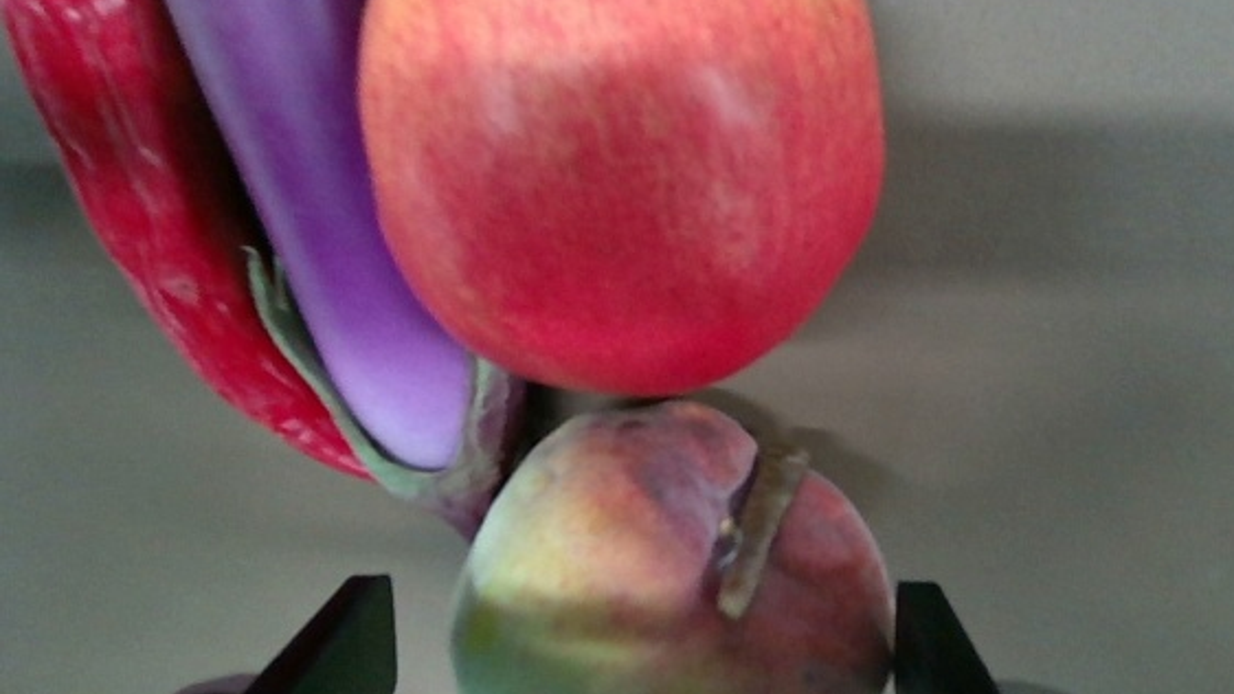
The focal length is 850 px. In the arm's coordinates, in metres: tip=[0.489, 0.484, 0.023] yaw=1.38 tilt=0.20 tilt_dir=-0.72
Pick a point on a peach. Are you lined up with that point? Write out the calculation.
Peach: at (631, 681)
Where the gripper would land: (652, 600)
Offset right in the picture: about 0.003 m
Offset up in the picture: about 0.014 m (measured parallel to the ground, though from here the point appears below the landing spot)
Picture right, in the arm's axes = (cos(yaw), sin(yaw)) = (cos(1.38), sin(1.38)) = (0.190, 0.982)
Picture up, in the arm's axes = (-sin(yaw), cos(yaw)) = (-0.982, 0.190)
Move = offset right * picture right + offset up * picture up = 0.003 * (0.190, 0.982) + 0.014 * (-0.982, 0.190) = (-0.013, 0.006) m
New position = tip + move = (0.489, 0.484) + (-0.013, 0.006) = (0.476, 0.490) m
Distance to move = sqrt((-0.013)^2 + 0.006^2) = 0.014 m
Lined up (within 0.02 m)? 0.014 < 0.02, so yes
